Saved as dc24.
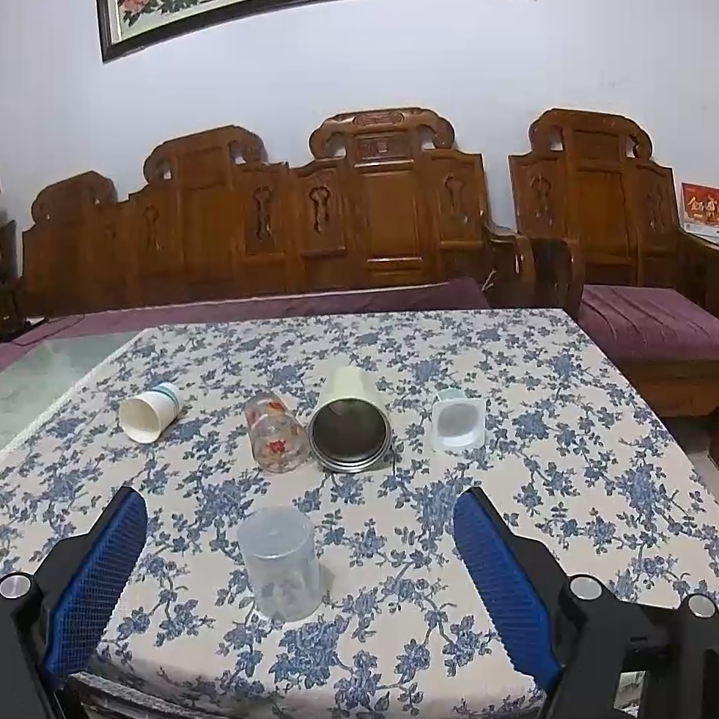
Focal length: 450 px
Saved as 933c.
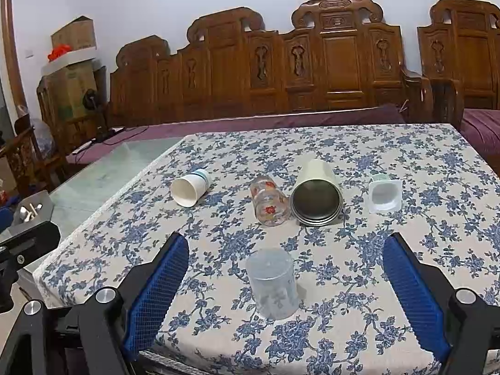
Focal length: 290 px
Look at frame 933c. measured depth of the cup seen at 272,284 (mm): 296
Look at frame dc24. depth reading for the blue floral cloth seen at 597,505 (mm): 369
